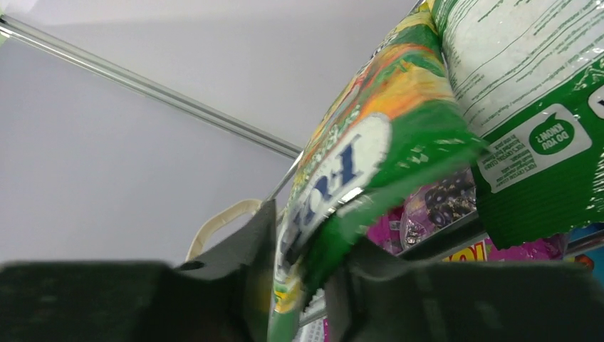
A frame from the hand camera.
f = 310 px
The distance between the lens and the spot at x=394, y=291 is 4.1 cm.
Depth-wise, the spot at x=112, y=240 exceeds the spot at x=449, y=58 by 52.2 cm.
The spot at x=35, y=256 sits 58.7 cm from the camera.
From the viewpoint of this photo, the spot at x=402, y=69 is 11.5 cm away.
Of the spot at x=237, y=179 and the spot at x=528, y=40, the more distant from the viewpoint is the spot at x=237, y=179.
